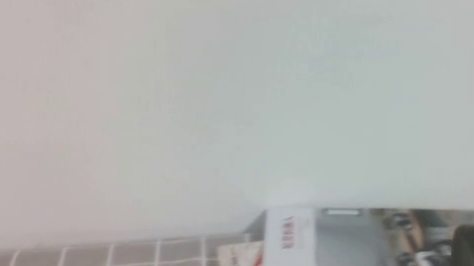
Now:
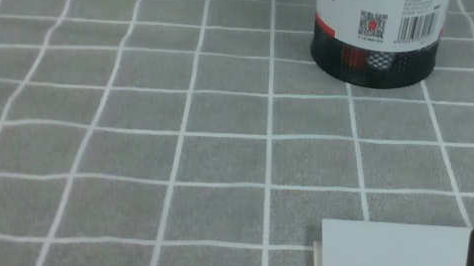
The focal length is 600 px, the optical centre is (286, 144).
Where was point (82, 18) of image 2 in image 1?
out of view
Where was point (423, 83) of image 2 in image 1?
out of view
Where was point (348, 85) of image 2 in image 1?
out of view
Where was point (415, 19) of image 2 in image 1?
out of view
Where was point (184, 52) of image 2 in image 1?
out of view
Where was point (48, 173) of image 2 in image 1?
out of view
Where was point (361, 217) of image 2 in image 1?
out of view
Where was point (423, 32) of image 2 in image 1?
out of view
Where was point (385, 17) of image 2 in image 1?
out of view
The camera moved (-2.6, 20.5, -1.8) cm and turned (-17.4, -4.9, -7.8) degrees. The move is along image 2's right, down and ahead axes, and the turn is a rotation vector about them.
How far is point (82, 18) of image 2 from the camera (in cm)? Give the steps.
In image 1: out of view, so can't triangulate
Estimated depth ≈ 42.1 cm
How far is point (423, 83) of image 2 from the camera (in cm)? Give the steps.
In image 1: out of view, so can't triangulate
Estimated depth ≈ 38.1 cm
